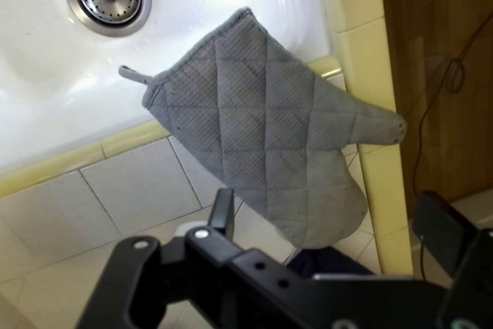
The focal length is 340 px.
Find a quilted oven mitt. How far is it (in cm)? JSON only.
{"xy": [263, 133], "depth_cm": 36.1}
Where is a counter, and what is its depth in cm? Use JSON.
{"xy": [142, 188], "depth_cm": 40.8}
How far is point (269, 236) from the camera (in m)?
0.470
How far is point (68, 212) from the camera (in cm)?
40.6
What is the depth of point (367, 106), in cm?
36.8
